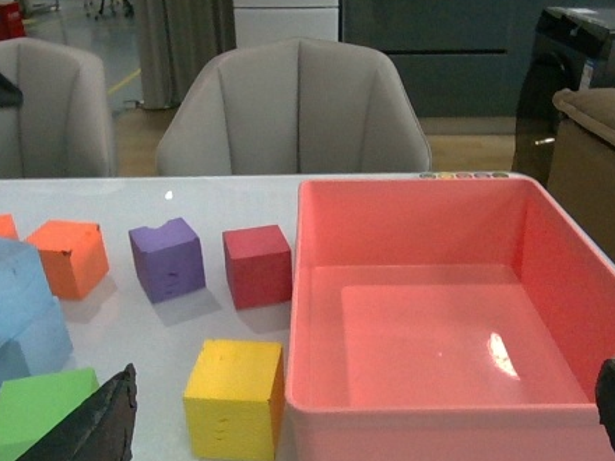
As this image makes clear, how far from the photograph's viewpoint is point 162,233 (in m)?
0.578

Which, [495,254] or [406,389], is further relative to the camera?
[495,254]

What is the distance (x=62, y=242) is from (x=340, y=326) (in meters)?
0.295

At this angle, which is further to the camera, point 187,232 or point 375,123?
point 375,123

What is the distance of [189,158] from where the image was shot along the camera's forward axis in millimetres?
957

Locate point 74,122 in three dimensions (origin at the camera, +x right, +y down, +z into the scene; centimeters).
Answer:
(-41.6, -19.3, 99.4)

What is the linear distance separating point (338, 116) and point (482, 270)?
1.644ft

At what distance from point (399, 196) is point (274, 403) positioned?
0.289 metres

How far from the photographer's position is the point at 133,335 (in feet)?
1.748

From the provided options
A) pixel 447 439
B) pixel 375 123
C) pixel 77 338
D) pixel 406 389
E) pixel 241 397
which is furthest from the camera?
pixel 375 123

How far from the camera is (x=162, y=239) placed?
22.31 inches

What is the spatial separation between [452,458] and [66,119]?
3.028 feet

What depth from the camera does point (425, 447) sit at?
319 mm

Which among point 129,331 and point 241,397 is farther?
point 129,331

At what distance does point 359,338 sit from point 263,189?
0.373 meters

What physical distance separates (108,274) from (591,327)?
491 mm

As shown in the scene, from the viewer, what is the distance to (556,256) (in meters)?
0.520

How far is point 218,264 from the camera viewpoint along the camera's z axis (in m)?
0.645

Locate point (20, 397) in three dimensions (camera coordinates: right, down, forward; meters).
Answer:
(-0.192, 0.112, 0.362)

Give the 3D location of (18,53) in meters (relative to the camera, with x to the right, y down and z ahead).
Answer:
(-0.537, -0.329, 1.034)

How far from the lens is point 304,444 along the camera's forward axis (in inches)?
12.77

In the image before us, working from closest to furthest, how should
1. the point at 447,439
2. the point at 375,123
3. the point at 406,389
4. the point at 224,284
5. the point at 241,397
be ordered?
the point at 447,439 < the point at 241,397 < the point at 406,389 < the point at 224,284 < the point at 375,123

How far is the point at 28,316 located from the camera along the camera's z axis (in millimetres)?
444
